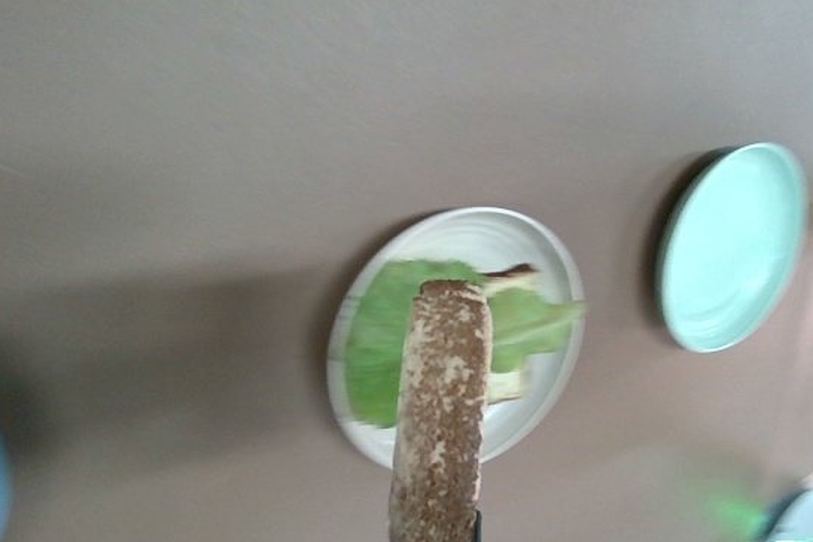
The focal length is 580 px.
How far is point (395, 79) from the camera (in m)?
0.340
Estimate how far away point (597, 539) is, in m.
0.616
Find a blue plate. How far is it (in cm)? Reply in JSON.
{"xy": [731, 244], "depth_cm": 56.2}
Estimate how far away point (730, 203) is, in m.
0.539
